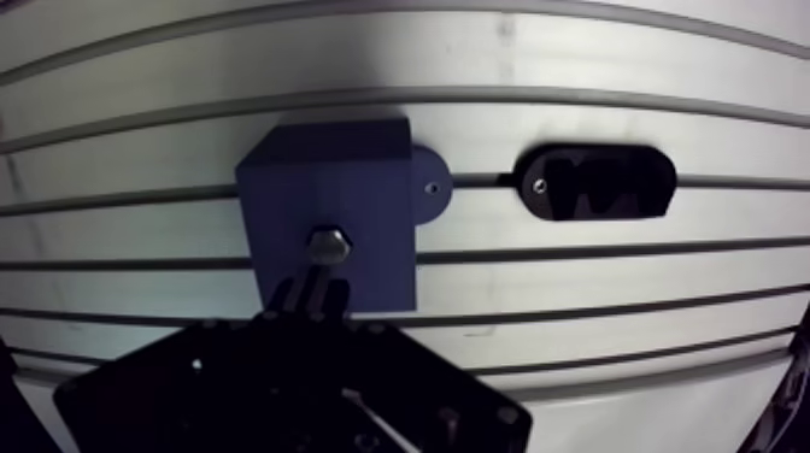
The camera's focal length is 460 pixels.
I want to know how far the bolt located at (330,246) is from the camera.

7.6 inches.

how wide would u say the bolt located at (330,246) is

0.7 inches.

I'd like the distance from the camera to the black oblong fixture.

9.7 inches.

What's the length of the vector from the bolt located at (330,246) to the black oblong fixture located at (583,181)?

5.8 inches.

